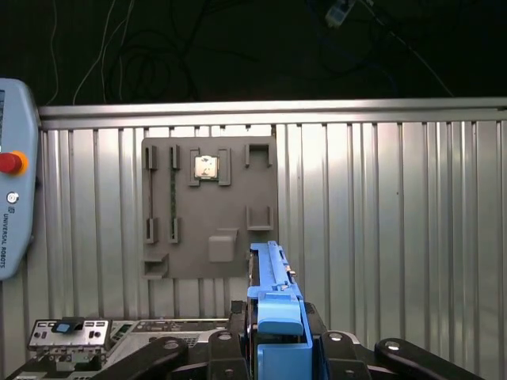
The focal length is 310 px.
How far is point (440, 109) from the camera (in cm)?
49.2
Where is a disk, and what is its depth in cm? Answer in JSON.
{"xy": [272, 294], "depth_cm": 13.4}
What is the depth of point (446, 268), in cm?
49.7
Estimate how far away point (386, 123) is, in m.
0.49
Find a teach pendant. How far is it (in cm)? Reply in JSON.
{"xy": [12, 174], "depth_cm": 45.1}
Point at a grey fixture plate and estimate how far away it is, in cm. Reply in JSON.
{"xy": [211, 207], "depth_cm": 48.0}
